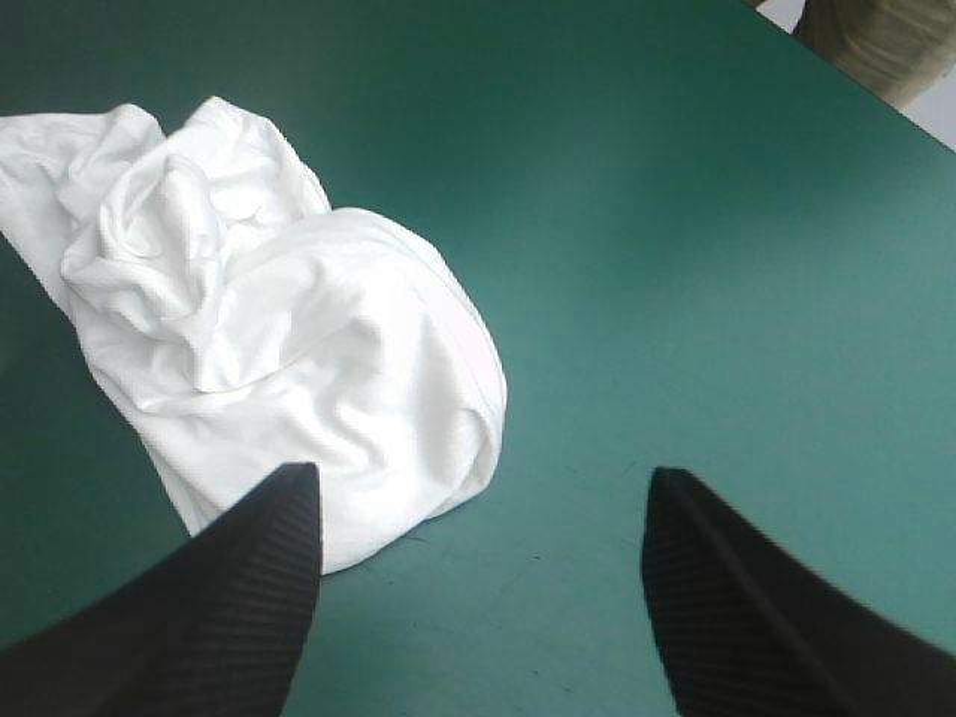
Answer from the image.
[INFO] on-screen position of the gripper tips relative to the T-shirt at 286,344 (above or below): Below.
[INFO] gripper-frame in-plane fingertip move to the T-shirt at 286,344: 10.4 centimetres to the left; 7.7 centimetres down.
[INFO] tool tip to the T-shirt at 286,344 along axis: 26.4 centimetres.
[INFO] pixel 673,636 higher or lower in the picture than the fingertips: Lower.
